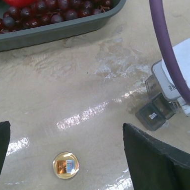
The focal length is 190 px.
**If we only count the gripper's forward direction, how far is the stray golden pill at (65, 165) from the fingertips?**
It's 2.8 cm.

